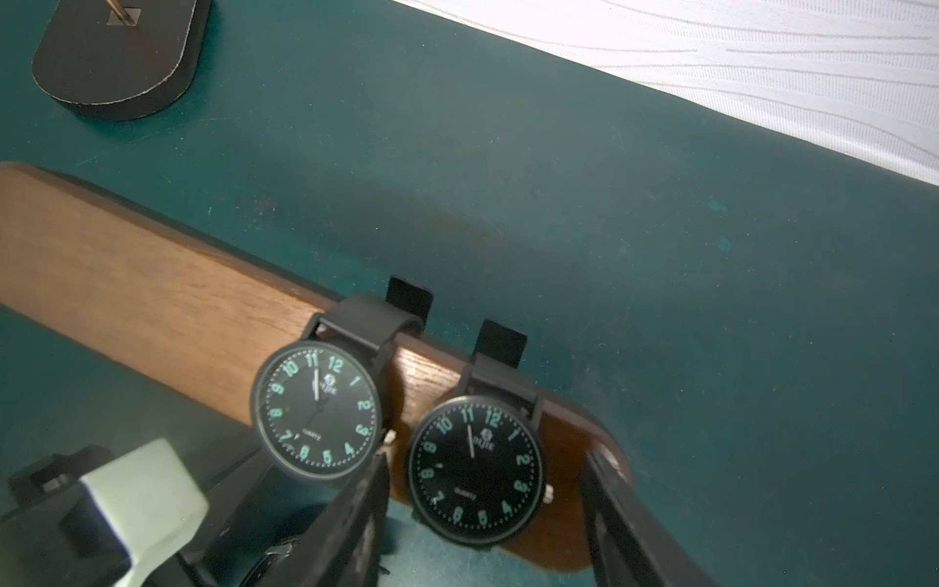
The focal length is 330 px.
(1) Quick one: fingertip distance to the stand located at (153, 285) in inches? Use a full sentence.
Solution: The stand located at (153, 285) is located 4.7 inches from the end effector's fingertips.
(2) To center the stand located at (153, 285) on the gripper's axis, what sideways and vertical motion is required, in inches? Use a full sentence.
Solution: To center the stand located at (153, 285) on the tool axis, the gripper moves 4.3 inches to the left and 1.6 inches up.
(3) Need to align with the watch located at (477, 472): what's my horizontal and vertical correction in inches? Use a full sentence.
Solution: Aligning the claw with the watch located at (477, 472) in the gripper frame takes 0.1 inches to the left and 0.1 inches up.
